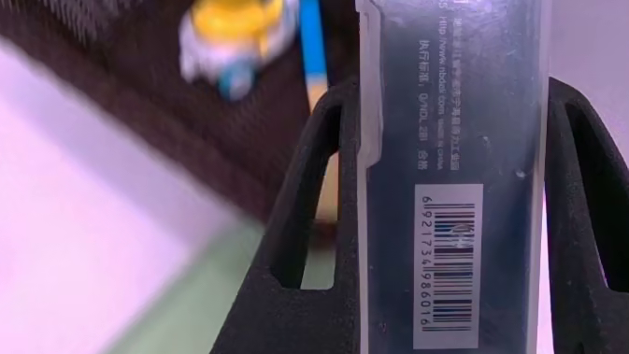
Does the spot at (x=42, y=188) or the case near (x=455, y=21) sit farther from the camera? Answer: The spot at (x=42, y=188)
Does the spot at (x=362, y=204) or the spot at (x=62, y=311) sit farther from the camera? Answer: The spot at (x=62, y=311)
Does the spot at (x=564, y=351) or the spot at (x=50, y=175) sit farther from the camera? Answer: The spot at (x=50, y=175)
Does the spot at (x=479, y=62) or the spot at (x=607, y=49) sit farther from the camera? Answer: The spot at (x=607, y=49)
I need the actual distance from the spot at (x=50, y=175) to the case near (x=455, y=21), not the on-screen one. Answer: ~15 in
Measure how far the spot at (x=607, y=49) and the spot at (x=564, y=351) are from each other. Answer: ~12 in
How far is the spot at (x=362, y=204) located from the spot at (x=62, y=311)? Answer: ~12 in
